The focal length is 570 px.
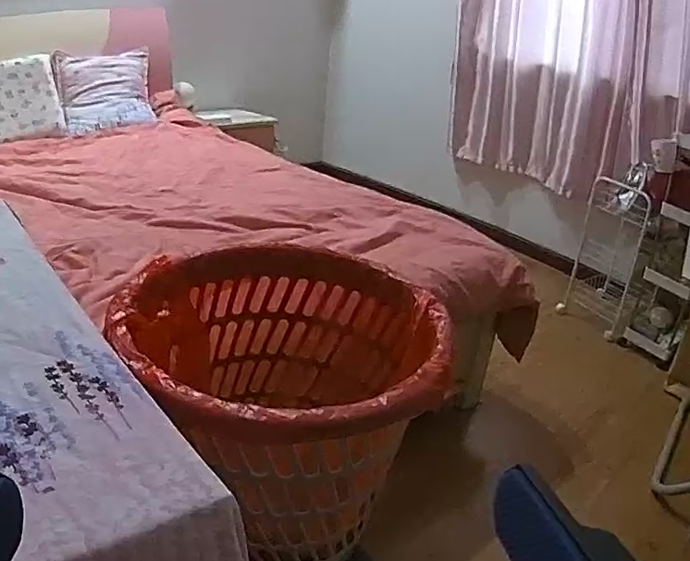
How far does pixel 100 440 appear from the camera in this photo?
268mm

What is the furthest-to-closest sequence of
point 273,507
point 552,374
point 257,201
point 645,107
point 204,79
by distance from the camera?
point 204,79 > point 645,107 > point 552,374 > point 257,201 > point 273,507

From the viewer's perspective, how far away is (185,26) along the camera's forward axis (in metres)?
2.523

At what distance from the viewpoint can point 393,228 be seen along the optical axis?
1314mm

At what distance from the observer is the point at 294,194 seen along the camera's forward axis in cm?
151.5

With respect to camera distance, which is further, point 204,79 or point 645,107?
point 204,79

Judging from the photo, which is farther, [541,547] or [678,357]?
[678,357]

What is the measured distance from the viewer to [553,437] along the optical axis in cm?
138.8

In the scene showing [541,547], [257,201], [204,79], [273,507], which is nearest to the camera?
[541,547]

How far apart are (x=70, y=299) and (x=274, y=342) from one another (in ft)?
0.749

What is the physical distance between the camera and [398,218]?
54.80 inches

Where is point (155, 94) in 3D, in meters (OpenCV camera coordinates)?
(-0.837, -0.857, 2.402)

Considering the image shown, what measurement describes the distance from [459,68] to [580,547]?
2713 millimetres

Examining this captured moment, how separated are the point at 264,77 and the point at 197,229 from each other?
6.428 ft

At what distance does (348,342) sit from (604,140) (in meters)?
1.943

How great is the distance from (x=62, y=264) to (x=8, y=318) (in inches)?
28.97

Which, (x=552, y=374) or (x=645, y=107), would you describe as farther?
(x=645, y=107)

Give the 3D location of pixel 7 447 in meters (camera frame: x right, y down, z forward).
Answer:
(-0.174, 0.087, 0.251)

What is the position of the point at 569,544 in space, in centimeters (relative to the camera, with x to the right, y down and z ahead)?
(3.8, 4.2, 8.1)

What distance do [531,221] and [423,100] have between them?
83.6cm

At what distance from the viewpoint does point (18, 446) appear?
0.253m

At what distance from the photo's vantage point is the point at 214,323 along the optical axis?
0.535m

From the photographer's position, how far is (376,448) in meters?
0.375
